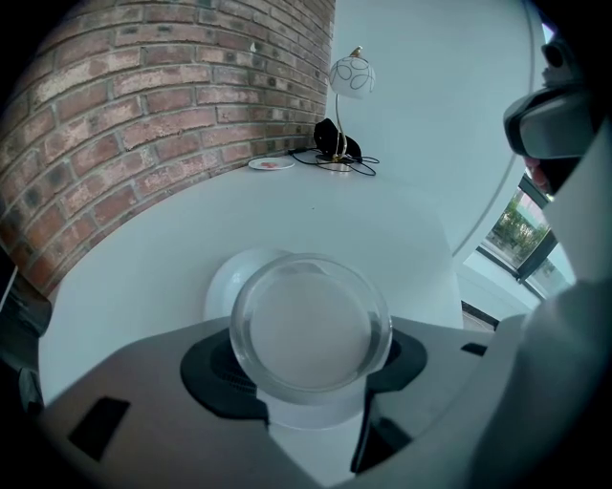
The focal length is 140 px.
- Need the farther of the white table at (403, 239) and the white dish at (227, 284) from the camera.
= white table
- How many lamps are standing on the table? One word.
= One
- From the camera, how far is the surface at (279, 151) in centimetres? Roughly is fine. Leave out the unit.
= 54
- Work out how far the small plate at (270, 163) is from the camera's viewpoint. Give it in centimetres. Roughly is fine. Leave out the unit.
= 43
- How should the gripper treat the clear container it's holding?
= Keep it level and grip gently so it doesn't slip or crack.
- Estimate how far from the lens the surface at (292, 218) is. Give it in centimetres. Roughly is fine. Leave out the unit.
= 23
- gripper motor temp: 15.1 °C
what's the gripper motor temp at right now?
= 15.1 °C
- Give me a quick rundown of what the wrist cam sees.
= The gripper is holding a clear round container above a white tabletop, with a white dish partly hidden behind it. At the far end there's a lamp with a patterned shade, some black cables and a small plate, next to a brick wall. A window shows on the right.
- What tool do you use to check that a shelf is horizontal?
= A spirit level
